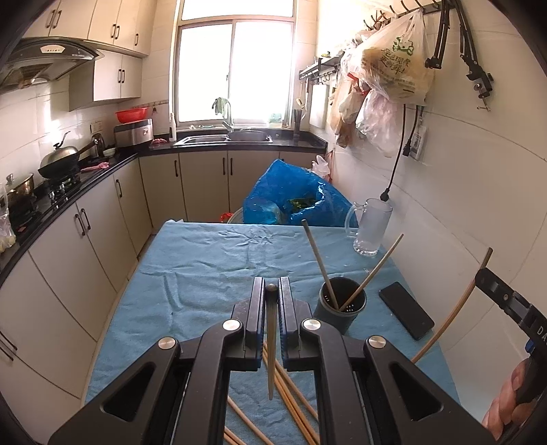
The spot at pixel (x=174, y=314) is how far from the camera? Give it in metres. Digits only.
0.362

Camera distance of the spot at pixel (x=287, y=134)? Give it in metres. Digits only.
1.835

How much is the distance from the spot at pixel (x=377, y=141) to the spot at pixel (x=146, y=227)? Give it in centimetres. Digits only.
174.6

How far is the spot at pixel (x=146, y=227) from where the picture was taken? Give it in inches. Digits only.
61.6

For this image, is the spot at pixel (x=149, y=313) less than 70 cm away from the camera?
Yep

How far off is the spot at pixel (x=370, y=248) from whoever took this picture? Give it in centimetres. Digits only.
55.7

